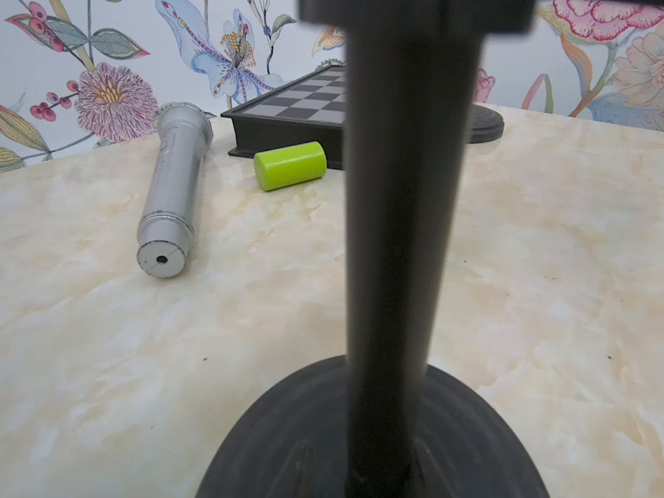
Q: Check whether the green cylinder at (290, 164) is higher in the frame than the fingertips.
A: Yes.
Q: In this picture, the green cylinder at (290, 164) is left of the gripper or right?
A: For the green cylinder at (290, 164), it's left.
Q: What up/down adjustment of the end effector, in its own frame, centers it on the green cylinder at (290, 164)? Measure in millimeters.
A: The up/down offset of the green cylinder at (290, 164) from the tool axis, in gripper coordinates, is 25 mm up.
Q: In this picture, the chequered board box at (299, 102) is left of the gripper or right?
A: For the chequered board box at (299, 102), it's left.
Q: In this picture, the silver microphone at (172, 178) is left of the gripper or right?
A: For the silver microphone at (172, 178), it's left.
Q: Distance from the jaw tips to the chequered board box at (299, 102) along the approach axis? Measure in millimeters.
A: Roughly 366 mm.
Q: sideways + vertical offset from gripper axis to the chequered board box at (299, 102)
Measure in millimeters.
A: Go 69 mm to the left and 64 mm up.
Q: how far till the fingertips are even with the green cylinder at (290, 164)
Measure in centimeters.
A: 24.3 cm from the fingertips.
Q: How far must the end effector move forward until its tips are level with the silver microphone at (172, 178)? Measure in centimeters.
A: Looks like 19.0 cm.
